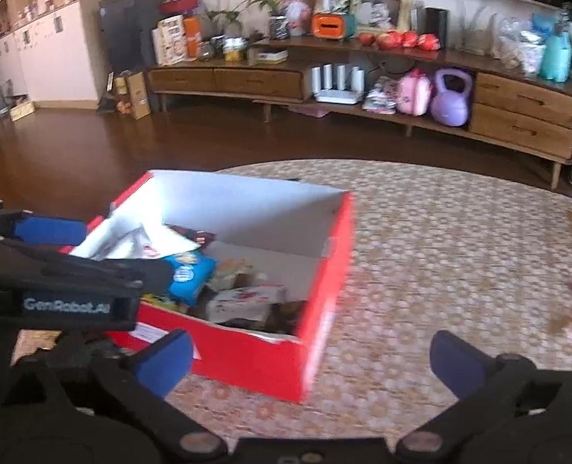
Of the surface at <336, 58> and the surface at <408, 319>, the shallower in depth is the surface at <408, 319>.
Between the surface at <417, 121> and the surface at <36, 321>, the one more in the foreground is the surface at <36, 321>.
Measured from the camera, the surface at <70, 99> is 2.93 metres away.
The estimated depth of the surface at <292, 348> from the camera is 0.27 metres.
